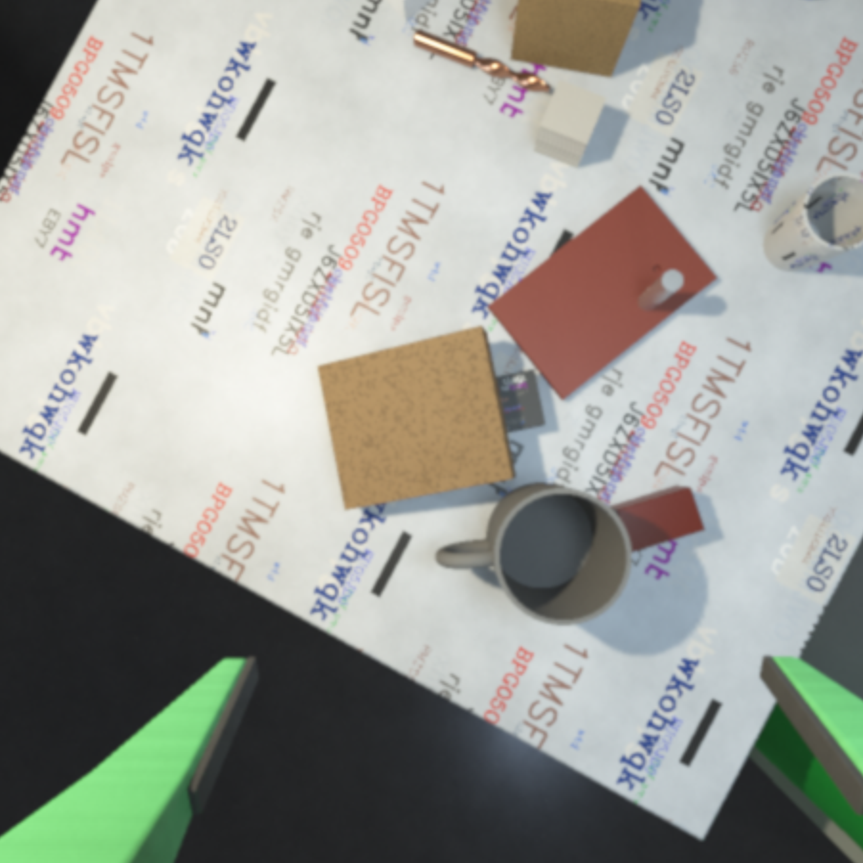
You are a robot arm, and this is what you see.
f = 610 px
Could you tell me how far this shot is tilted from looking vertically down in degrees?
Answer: 4
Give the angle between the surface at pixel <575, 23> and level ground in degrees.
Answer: 90
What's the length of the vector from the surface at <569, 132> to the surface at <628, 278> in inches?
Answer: 4.3
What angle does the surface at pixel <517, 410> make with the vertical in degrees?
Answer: 90
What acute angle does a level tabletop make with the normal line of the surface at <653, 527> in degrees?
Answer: 90
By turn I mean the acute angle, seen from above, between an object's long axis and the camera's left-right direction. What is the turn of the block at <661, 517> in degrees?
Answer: 18
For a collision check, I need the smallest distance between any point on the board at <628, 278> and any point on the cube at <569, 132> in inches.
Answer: 1.6
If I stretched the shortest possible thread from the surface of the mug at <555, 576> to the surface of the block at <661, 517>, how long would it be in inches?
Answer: 0.5
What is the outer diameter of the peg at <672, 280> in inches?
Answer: 0.5
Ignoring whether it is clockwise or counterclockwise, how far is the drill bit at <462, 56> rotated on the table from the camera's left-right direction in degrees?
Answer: 23
